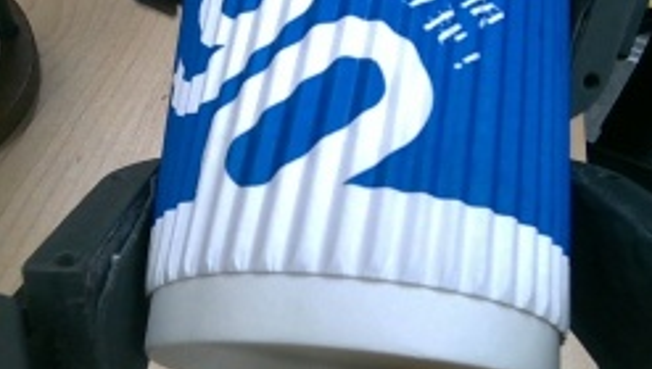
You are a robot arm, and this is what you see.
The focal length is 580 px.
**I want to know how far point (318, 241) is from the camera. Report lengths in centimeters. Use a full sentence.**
The distance between the lens and point (318, 241) is 6.1 cm.

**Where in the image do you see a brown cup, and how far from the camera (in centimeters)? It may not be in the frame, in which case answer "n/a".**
n/a

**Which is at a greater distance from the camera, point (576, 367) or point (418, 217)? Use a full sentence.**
Of point (576, 367) and point (418, 217), the camera is farther from point (576, 367).

